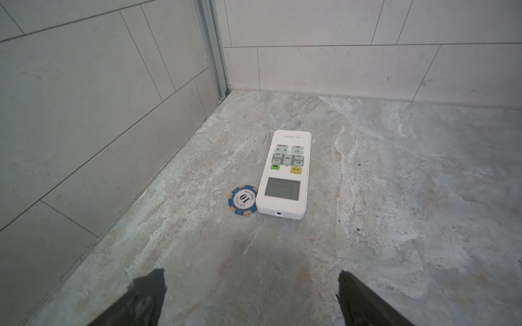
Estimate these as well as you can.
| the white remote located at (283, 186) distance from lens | 219 millimeters |
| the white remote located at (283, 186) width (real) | 56 millimeters |
